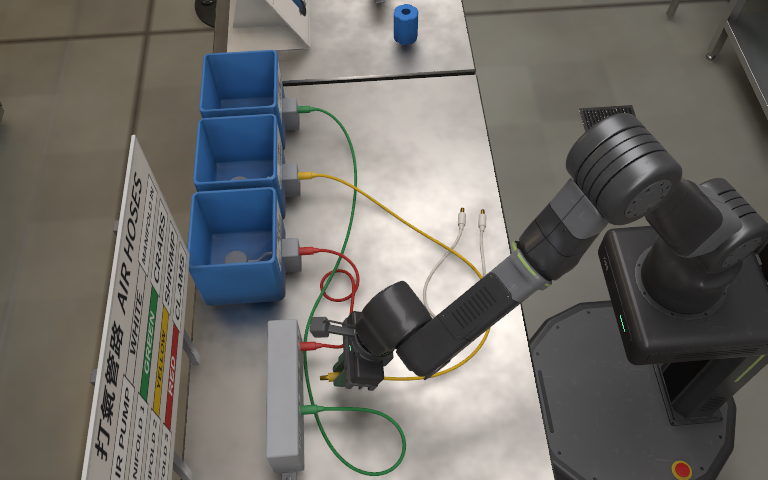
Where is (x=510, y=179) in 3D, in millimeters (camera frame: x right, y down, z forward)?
(440, -210, 2543)

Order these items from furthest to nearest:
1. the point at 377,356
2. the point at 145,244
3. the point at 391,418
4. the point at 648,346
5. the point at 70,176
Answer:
the point at 70,176 → the point at 648,346 → the point at 391,418 → the point at 377,356 → the point at 145,244

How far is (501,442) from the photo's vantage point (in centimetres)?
119.5

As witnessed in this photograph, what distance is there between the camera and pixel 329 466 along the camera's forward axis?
1.178 meters

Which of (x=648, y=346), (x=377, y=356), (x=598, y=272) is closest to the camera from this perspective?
(x=377, y=356)

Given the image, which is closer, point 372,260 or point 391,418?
point 391,418

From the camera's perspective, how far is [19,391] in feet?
7.051

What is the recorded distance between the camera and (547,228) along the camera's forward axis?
90.9 cm

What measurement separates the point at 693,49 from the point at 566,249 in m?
2.344

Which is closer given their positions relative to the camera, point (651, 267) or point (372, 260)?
point (651, 267)

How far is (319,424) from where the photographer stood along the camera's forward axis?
1.209 m

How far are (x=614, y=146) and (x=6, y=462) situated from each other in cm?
193.1

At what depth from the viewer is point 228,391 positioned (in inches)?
49.15

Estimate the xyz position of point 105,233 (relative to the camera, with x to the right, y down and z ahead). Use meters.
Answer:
(-0.931, -0.022, 2.444)

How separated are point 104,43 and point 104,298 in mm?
1180

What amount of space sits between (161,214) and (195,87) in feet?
6.067

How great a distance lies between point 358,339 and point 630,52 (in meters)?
2.237

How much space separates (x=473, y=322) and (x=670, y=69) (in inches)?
88.29

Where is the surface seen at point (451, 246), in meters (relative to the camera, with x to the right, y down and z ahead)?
(0.129, 0.012, 1.392)

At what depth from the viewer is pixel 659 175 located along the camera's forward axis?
800 mm

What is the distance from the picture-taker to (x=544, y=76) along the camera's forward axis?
9.205ft

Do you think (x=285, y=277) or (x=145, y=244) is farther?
(x=285, y=277)

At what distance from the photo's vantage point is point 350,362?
1101 mm
